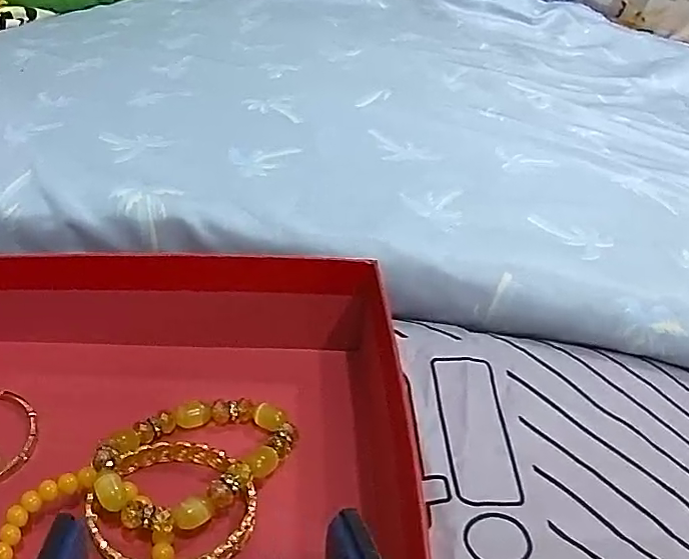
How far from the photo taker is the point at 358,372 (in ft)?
0.852

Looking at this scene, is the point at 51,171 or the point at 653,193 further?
the point at 653,193

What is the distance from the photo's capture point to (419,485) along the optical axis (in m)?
0.160

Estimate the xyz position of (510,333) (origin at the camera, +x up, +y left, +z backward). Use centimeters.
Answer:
(-2.4, -8.2, -29.8)

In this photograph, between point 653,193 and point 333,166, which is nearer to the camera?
point 333,166

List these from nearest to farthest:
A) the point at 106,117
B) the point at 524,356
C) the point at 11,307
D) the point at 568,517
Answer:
1. the point at 568,517
2. the point at 11,307
3. the point at 524,356
4. the point at 106,117

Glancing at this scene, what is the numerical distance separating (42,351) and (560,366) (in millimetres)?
241

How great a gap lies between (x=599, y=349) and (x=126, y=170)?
10.65 inches

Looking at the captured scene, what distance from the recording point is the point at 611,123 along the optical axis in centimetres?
50.8

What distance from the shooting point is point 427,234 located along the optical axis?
1.012ft

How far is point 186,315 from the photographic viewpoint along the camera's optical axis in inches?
10.18

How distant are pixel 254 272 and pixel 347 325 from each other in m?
0.047

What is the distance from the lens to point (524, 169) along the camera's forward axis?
15.42 inches

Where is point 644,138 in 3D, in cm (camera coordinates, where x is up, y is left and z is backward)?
(13.1, -27.0, -49.7)

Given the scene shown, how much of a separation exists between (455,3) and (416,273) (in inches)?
27.10

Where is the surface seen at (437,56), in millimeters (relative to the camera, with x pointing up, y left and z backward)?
(225, -101, -598)

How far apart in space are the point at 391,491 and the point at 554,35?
782mm

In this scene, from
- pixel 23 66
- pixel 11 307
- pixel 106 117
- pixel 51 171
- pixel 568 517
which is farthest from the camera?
pixel 23 66

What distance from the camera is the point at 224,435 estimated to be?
0.753 ft

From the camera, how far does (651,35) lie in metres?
0.875

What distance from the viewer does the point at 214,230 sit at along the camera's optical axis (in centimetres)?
29.6

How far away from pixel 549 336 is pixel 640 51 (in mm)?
702
